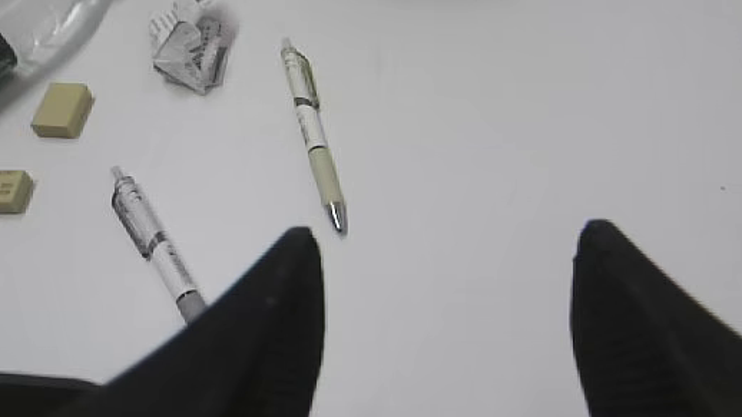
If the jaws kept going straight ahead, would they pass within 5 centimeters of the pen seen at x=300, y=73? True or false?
False
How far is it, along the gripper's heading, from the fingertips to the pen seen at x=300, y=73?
31.4 centimeters or so.
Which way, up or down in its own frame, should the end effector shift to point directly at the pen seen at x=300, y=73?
You'd move down.
